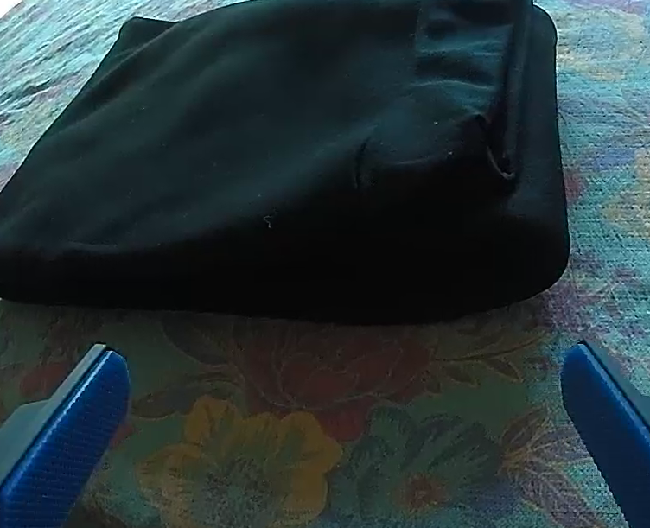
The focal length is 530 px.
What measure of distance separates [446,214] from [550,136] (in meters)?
0.06

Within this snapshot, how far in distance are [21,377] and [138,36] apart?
0.846 feet

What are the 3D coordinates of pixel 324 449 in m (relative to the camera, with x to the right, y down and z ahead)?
(-0.001, 0.063, 0.174)

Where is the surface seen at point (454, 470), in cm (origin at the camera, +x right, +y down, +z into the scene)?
(3.9, 6.5, 15.4)

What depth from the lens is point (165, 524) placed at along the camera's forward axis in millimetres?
174

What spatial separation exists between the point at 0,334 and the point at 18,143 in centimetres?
26.0

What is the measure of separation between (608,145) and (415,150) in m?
0.11

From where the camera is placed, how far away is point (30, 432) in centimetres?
8.0

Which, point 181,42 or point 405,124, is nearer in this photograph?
point 405,124

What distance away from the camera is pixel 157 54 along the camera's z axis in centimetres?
30.7

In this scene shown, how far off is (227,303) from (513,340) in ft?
0.36

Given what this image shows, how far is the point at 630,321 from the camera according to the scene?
0.16 metres

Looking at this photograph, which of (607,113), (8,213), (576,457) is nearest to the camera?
(576,457)

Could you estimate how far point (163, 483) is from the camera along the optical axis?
185 millimetres

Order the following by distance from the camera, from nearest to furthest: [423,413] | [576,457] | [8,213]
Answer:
[576,457] → [423,413] → [8,213]

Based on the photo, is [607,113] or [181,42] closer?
[607,113]

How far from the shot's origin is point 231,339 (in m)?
0.22

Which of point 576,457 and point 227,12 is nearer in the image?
point 576,457

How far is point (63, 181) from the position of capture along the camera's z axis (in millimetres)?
252

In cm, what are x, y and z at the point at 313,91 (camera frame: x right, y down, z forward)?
(-0.5, -7.3, 21.9)

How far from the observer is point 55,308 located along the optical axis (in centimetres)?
26.5

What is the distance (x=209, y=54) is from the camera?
0.27 m

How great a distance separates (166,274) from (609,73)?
9.24 inches
